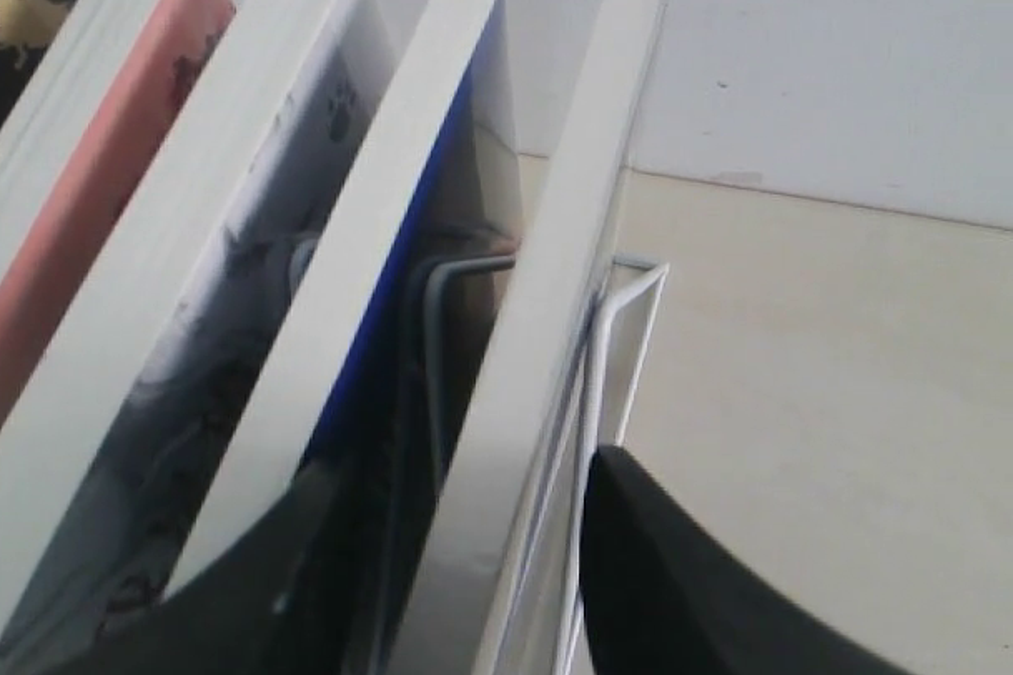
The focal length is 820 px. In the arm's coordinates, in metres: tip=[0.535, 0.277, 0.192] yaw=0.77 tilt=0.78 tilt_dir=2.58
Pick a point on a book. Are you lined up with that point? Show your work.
Book: at (9, 32)
Going straight down, the gripper lands at: (473, 506)
Gap right in the picture ≈ -0.114 m
Gap up in the picture ≈ 0.111 m
Picture right, in the arm's axes = (cos(yaw), sin(yaw)) = (cos(0.77), sin(0.77)) = (0.718, 0.696)
Picture up, in the arm's axes = (-sin(yaw), cos(yaw)) = (-0.696, 0.718)
Move = gap right × picture right + gap up × picture up = -0.114 × (0.718, 0.696) + 0.111 × (-0.696, 0.718) = (-0.159, 0.000) m
Target = tip + move = (0.535, 0.277) + (-0.159, 0.000) = (0.376, 0.277) m
Length of the move = √((-0.159)² + 0.000²) = 0.159 m
Lined up (within 0.02 m)? 0.159 ≥ 0.02, so no
